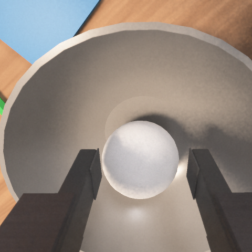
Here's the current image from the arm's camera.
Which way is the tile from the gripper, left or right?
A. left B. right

A

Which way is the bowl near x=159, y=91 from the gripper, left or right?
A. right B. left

A

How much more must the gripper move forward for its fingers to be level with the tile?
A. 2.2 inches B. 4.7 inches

A

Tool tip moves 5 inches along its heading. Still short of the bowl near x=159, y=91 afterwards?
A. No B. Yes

A

